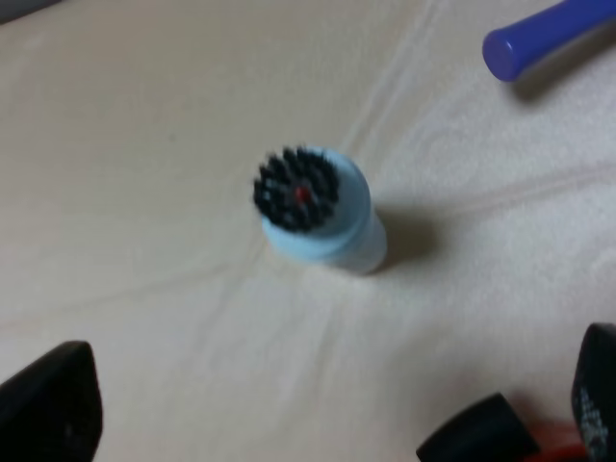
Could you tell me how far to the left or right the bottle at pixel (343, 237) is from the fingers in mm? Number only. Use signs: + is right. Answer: 7
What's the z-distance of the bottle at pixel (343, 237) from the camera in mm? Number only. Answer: 193
